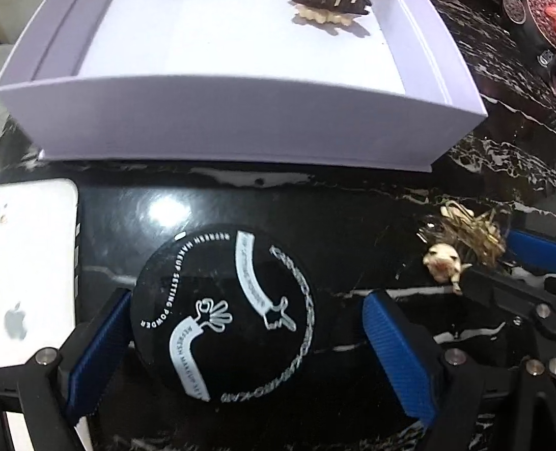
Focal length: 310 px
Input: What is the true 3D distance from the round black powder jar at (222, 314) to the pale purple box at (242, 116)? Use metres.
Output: Approx. 0.072 metres.
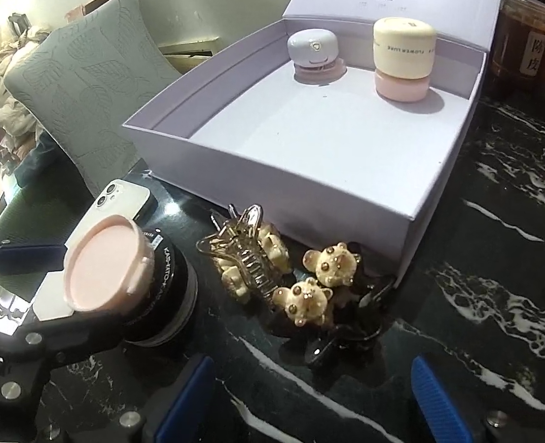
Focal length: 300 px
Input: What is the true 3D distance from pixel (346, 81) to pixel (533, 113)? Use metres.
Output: Approx. 0.208 metres.
